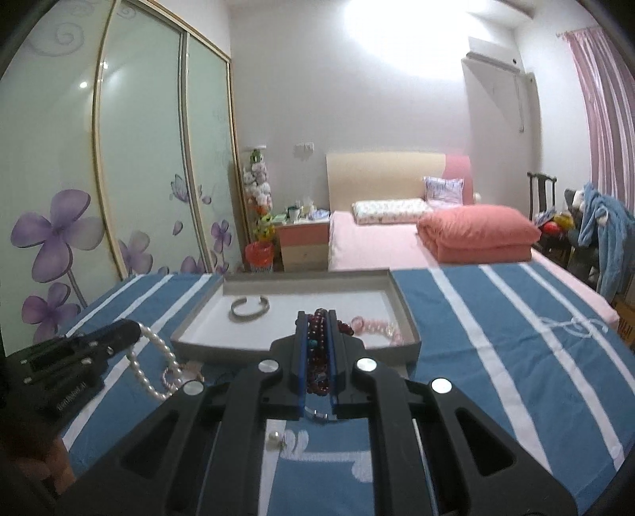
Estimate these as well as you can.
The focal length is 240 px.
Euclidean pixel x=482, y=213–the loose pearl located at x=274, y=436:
4.7 ft
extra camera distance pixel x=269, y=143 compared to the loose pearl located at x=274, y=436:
6.4 ft
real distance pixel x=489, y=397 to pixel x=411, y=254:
3.9 ft
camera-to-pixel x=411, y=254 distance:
4.3 ft
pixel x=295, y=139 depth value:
6.9 ft
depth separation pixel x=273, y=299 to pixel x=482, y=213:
2.3 ft
